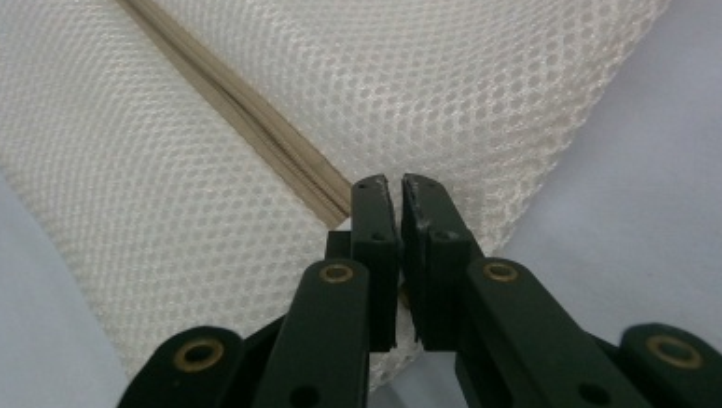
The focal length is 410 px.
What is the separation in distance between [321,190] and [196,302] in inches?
1.58

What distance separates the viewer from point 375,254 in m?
0.074

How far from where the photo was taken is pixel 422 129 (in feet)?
0.319

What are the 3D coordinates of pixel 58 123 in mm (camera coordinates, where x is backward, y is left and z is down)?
(-138, 102, -27)

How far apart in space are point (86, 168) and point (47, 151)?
2.2cm

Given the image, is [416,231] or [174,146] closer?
[416,231]

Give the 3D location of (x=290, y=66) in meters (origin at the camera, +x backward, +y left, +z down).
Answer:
(-0.117, 0.020, -0.040)

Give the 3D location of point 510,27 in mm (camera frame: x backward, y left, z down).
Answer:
(-104, -39, -47)

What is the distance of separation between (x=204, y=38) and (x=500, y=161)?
11.1cm

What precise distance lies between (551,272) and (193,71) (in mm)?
128

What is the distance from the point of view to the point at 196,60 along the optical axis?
140mm

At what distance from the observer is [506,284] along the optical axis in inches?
2.59

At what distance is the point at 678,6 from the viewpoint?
12.1 cm

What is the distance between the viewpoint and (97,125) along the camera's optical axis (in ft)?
0.429

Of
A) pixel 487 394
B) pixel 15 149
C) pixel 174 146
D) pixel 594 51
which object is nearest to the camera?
pixel 487 394

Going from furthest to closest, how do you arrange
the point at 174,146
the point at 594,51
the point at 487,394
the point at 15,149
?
the point at 15,149 → the point at 174,146 → the point at 594,51 → the point at 487,394

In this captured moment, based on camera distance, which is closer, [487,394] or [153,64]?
[487,394]

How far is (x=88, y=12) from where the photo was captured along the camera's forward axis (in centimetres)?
15.9

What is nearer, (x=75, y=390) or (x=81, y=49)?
(x=75, y=390)

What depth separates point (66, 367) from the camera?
0.417 feet

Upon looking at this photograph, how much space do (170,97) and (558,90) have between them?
0.371ft

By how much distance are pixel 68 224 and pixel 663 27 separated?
0.187 m

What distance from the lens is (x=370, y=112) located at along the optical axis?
4.04 inches
